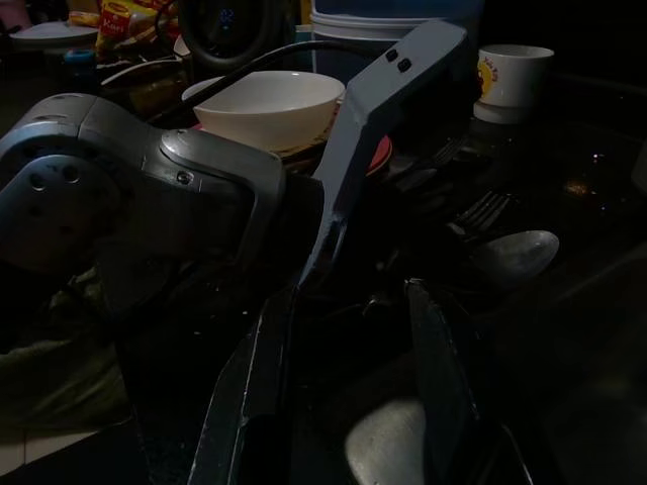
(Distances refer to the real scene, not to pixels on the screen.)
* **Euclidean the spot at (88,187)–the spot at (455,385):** 0.15 m
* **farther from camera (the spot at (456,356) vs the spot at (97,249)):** the spot at (97,249)
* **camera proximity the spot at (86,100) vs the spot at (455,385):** the spot at (455,385)
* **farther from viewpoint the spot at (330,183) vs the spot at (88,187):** the spot at (330,183)
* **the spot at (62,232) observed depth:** 0.17 m
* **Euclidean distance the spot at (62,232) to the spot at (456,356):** 0.17 m
